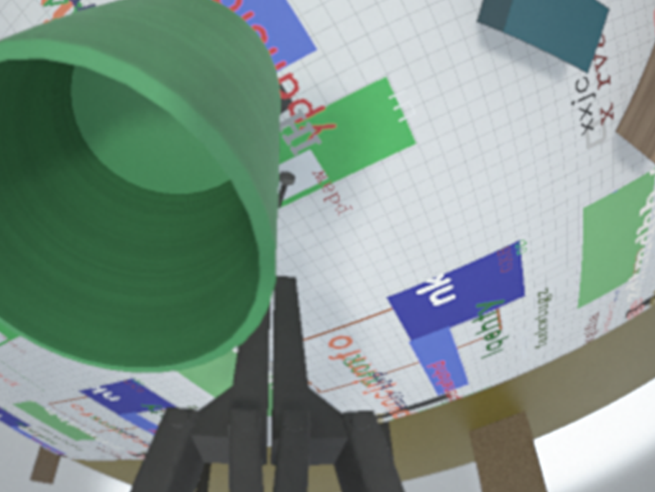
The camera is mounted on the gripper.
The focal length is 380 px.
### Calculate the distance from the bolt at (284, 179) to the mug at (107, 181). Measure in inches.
3.0 inches

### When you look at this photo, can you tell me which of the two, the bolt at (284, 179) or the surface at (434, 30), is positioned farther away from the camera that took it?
the bolt at (284, 179)

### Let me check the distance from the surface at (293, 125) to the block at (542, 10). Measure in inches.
4.2 inches

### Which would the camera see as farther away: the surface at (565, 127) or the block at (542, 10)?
the surface at (565, 127)

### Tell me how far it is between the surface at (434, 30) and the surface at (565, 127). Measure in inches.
3.3 inches

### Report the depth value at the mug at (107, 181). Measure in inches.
5.5 inches

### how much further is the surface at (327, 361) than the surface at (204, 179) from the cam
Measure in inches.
4.2 inches

